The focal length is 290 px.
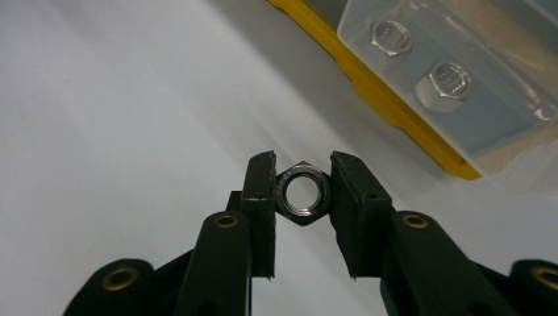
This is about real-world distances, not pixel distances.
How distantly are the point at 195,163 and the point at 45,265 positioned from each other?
11.9 centimetres

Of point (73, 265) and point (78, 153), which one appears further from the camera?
point (78, 153)

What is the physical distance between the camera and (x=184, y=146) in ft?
0.763

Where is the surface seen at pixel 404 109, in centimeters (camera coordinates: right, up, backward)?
(10.9, 4.1, -24.6)

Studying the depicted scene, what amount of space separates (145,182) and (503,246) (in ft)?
0.981

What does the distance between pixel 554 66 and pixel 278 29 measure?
0.708ft

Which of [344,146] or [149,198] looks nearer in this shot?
[149,198]

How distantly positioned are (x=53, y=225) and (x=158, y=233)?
7.2 centimetres

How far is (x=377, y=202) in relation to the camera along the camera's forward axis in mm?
73

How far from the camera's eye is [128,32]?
0.862 ft

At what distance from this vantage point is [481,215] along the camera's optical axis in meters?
0.248

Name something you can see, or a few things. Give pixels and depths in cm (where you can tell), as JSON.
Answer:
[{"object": "small shiny hexagonal steel nut", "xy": [302, 192], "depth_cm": 23.3}, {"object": "clear plastic drawer", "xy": [474, 84]}, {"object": "white matte worktop", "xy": [119, 119], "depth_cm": 23.3}]

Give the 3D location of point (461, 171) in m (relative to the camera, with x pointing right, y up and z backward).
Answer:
(0.152, -0.012, -0.236)

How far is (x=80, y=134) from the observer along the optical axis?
224 mm

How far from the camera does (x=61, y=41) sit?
25.0 cm

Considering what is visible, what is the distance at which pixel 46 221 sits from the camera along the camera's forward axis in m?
0.199

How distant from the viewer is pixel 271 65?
27.2 centimetres

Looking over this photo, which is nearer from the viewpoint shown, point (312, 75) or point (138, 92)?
point (138, 92)
